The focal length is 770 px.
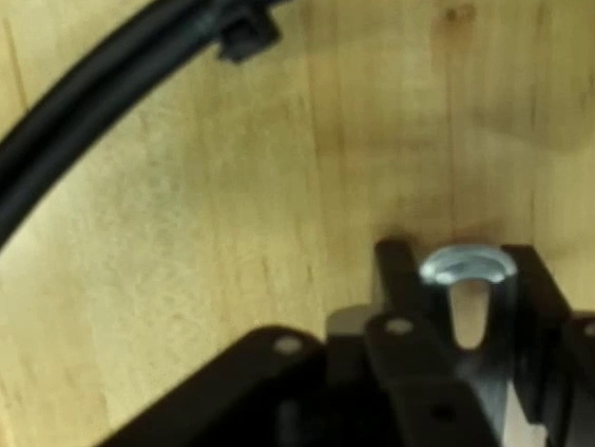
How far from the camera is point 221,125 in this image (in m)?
0.162

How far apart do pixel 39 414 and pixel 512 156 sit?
0.122m

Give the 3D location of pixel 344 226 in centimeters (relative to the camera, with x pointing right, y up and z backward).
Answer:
(1.1, -0.1, -17.3)

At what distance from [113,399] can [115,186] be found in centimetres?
5.1

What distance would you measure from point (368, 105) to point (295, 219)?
30mm

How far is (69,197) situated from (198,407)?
7.4 centimetres

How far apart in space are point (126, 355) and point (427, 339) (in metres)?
0.080

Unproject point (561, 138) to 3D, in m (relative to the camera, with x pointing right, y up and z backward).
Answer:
(0.060, 0.019, -0.173)

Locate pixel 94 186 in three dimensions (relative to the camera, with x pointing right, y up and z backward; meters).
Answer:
(-0.042, 0.008, -0.163)

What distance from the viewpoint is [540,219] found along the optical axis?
179 mm

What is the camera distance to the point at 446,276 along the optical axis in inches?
6.57

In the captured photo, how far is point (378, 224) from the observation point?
0.174 meters

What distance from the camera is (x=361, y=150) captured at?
0.168m

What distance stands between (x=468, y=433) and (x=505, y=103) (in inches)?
3.75

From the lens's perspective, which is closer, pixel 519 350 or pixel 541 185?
pixel 519 350

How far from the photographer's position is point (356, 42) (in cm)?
16.0

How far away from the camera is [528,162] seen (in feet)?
0.571

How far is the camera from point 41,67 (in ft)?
0.506

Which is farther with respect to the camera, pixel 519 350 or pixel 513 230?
pixel 513 230

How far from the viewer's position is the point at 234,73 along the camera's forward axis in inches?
6.27
